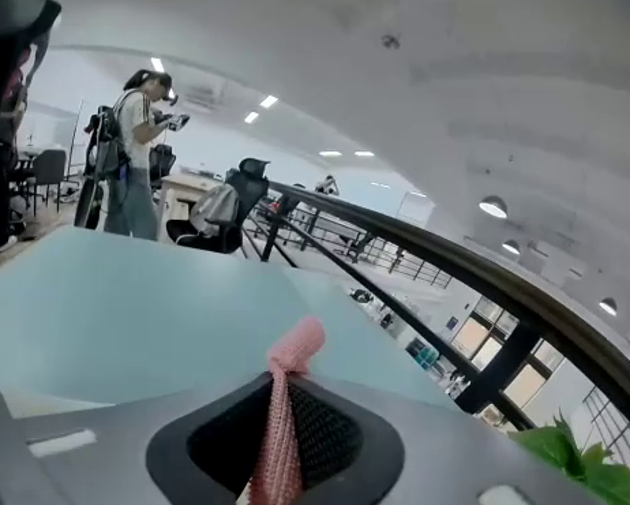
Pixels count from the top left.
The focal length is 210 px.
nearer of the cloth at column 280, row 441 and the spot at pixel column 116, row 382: the cloth at column 280, row 441
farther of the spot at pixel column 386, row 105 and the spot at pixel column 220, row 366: the spot at pixel column 386, row 105
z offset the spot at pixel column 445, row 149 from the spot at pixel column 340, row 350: 366 cm
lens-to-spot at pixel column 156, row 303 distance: 25 cm
